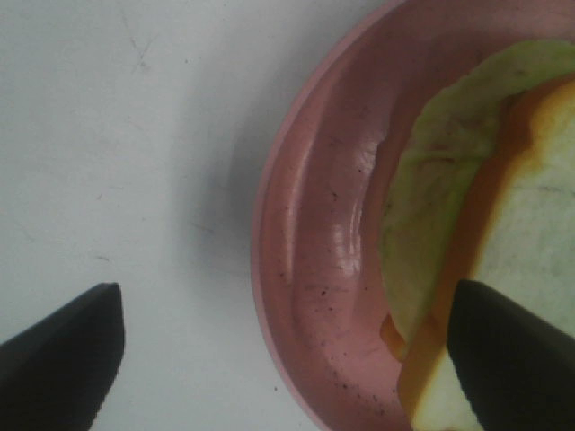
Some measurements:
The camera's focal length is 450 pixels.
The sandwich at (540, 225) lies roughly 0.087 meters from the fingertips.
Measured from the camera, the pink plate at (315, 268) is 0.194 meters away.
The lateral move that lines the hand up with the pink plate at (315, 268) is 0.013 meters to the right.
